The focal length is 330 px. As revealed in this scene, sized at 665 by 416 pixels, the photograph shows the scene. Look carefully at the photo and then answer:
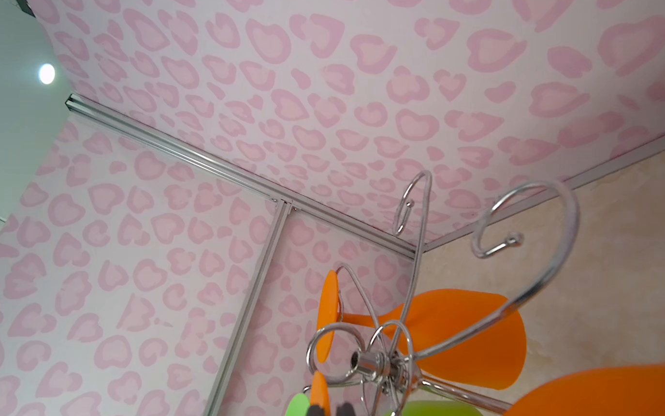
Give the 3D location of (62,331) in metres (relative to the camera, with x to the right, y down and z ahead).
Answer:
(-0.580, 0.249, 0.661)

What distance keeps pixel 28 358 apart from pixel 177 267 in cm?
32.5

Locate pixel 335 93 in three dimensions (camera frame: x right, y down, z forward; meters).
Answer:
(0.004, -0.176, 0.563)

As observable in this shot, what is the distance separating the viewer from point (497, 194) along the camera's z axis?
64.1cm

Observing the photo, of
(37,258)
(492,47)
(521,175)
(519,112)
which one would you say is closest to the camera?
(492,47)

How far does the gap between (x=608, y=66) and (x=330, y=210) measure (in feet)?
2.054

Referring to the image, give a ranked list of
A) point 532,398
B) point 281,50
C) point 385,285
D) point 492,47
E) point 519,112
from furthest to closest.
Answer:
point 385,285
point 281,50
point 519,112
point 492,47
point 532,398

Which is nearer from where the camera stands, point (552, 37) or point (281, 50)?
point (552, 37)

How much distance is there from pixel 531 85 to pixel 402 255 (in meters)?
0.586

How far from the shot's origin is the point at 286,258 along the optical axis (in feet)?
2.815

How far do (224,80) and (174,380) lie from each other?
608mm

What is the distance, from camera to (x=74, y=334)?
2.182ft

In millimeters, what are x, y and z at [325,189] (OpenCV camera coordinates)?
(-19, -39, 833)

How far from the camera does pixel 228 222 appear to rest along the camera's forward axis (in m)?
0.838

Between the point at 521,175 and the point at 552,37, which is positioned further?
the point at 521,175

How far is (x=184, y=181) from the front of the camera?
836mm

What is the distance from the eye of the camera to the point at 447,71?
46.4cm

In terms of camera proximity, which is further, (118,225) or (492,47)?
(118,225)

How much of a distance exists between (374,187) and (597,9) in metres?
0.463

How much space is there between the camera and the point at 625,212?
0.423 metres

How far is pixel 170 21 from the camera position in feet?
1.791

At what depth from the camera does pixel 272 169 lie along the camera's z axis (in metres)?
0.825

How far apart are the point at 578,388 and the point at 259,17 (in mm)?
529
